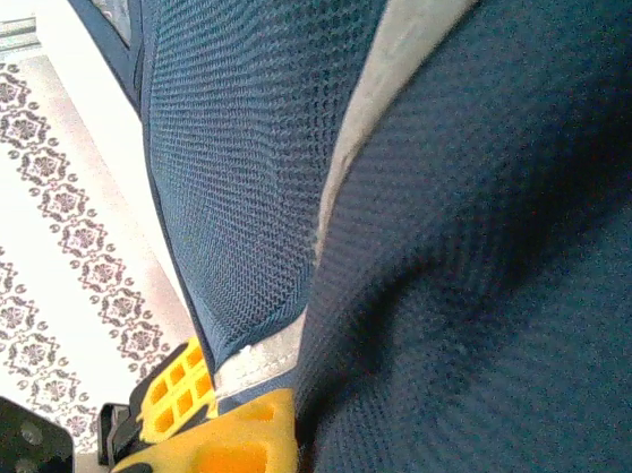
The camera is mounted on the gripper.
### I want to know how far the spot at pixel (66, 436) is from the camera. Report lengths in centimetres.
19.2 cm

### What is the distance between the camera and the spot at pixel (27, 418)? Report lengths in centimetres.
17.9 cm

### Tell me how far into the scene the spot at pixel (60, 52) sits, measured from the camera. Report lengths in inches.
22.1 in

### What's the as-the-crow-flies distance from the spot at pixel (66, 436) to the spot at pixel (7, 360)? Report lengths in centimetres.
50.3 cm

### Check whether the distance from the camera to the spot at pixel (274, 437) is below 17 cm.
yes

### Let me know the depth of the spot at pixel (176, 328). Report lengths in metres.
0.705 m

